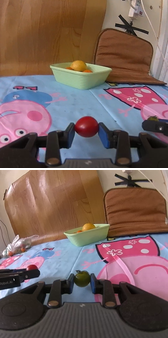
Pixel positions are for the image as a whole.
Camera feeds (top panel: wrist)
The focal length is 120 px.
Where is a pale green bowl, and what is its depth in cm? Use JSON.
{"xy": [82, 81], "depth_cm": 32.6}
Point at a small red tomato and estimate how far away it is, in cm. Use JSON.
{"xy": [86, 126], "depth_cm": 13.8}
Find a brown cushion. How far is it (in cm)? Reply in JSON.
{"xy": [123, 56], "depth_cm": 56.1}
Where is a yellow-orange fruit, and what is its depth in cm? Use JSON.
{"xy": [78, 65], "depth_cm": 42.6}
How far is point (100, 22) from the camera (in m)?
0.447
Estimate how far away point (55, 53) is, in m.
0.471
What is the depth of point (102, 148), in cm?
16.6
